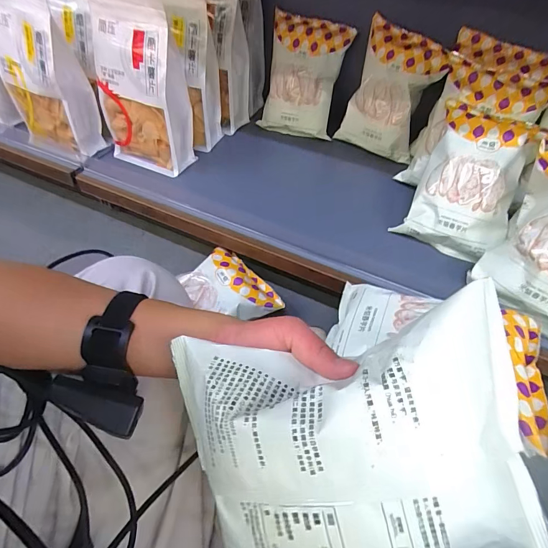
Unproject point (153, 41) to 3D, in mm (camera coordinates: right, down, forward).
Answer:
(-187, -363, 571)

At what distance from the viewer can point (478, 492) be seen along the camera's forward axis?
182 mm

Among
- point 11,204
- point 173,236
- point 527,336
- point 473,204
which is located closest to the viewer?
point 527,336

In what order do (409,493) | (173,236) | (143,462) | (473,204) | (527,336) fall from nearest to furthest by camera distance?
(409,493) < (143,462) < (527,336) < (473,204) < (173,236)

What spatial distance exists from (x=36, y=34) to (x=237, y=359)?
2.178 feet

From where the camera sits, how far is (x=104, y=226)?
803mm

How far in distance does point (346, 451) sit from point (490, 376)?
0.091 meters

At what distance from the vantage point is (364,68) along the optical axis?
65.9 centimetres

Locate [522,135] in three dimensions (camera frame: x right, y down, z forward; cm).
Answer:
(32.9, -18.3, 48.1)

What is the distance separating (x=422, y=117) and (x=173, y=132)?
462mm

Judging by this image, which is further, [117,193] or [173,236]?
[173,236]

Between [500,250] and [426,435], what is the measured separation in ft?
1.292

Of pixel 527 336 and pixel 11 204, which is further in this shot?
pixel 11 204

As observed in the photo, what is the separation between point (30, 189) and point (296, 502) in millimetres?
948

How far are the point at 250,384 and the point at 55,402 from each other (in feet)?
0.609

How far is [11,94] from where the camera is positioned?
2.273 ft

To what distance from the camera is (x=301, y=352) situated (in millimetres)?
260

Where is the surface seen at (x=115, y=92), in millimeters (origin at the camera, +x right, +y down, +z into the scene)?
(-278, -319, 644)

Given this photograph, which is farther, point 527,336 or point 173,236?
point 173,236

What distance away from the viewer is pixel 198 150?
2.457 feet

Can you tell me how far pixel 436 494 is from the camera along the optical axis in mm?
182

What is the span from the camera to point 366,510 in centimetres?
19.0

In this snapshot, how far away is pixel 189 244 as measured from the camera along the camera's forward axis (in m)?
0.754
